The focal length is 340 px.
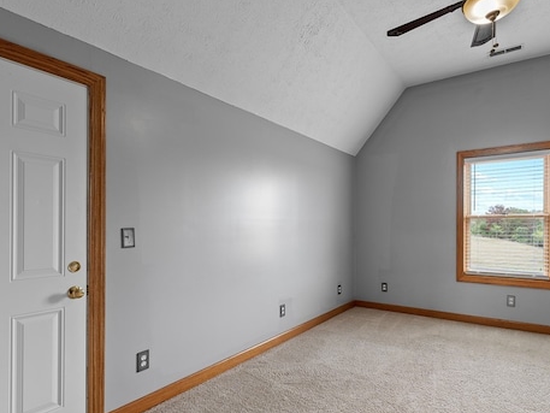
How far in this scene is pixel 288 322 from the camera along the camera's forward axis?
366 centimetres

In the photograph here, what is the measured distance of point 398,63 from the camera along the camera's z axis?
4.00m

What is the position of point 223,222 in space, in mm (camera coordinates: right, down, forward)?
(-439, 141, 2960)

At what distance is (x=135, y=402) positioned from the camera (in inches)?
88.2

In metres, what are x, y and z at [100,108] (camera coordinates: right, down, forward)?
(-1.05, -0.59, 2.16)

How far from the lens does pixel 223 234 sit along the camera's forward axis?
295 cm

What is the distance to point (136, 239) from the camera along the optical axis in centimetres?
232

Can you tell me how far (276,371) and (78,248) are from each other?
1.82 metres

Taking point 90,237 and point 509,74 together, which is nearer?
point 90,237

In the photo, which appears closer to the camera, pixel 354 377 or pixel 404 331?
pixel 354 377

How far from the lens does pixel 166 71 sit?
2.54m

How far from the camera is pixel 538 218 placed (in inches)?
146

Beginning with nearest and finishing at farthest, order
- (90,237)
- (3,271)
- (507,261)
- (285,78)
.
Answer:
(3,271) < (90,237) < (285,78) < (507,261)

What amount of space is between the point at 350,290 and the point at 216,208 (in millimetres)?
2880

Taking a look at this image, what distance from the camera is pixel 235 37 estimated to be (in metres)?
2.61

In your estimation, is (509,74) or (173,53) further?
(509,74)

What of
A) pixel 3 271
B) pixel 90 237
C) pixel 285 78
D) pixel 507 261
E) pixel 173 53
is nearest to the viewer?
pixel 3 271

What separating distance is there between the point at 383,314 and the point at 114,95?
4.00 metres

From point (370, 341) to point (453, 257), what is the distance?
1658mm

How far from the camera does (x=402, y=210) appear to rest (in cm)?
461

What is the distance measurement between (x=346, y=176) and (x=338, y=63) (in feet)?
5.79

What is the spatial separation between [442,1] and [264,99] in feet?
5.65

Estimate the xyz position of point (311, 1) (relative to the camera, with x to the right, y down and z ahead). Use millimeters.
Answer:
(294, -1601, 2709)
